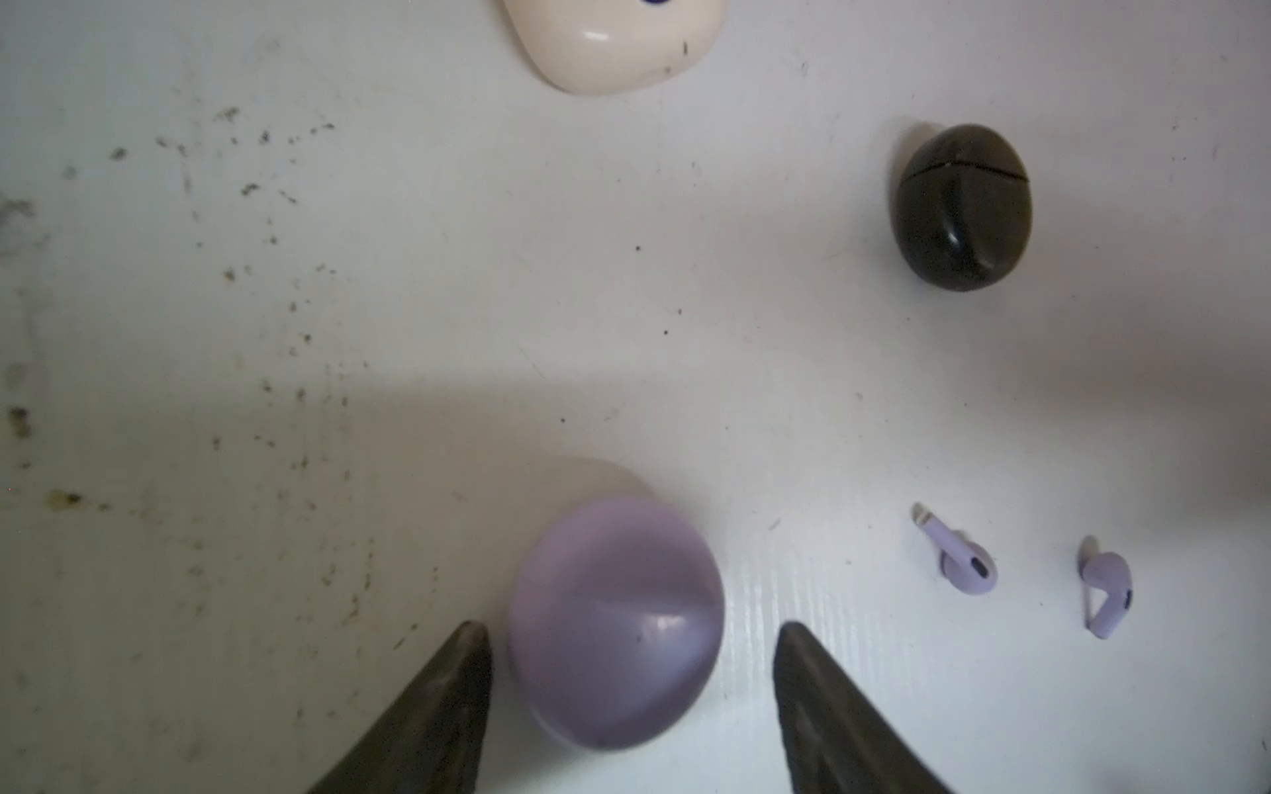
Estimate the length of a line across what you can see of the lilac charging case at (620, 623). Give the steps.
True size ~ 4.5 cm
Endpoints: (509, 623), (723, 623)
Apparent size = 723 - 509 = 214 px
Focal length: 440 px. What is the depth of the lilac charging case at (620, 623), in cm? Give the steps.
Depth = focal length * true size / apparent size = 440 * 4.5 / 214 = 9.3 cm
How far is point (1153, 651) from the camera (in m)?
0.20
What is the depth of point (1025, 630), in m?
0.17
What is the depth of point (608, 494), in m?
0.11
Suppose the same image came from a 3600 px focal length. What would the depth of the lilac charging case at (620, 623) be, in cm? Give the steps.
Depth = focal length * true size / apparent size = 3600 * 4.5 / 214 = 75.7 cm
